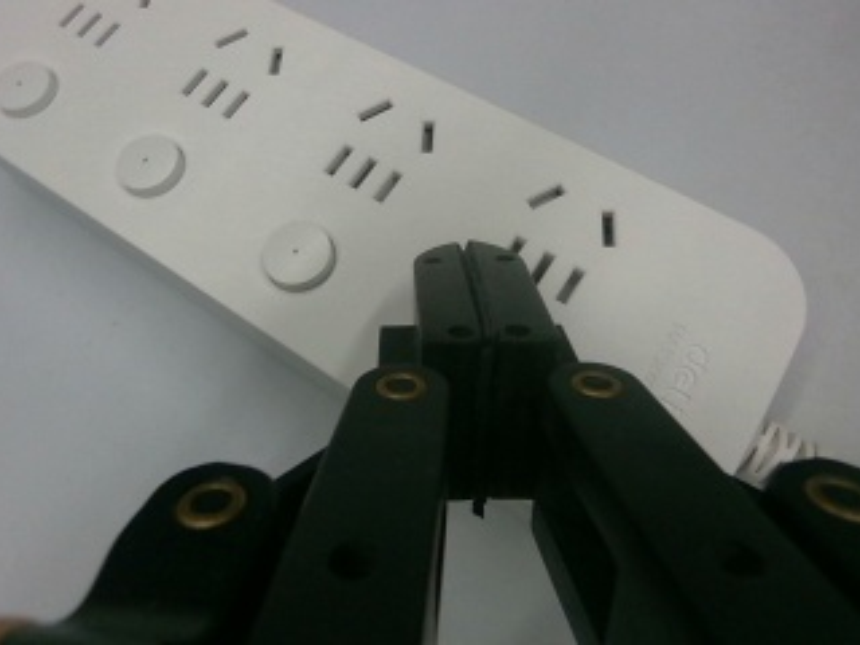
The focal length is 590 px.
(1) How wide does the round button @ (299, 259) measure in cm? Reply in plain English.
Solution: Something like 1.5 cm.
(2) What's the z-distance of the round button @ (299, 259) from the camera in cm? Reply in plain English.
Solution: Looks like 11.6 cm.
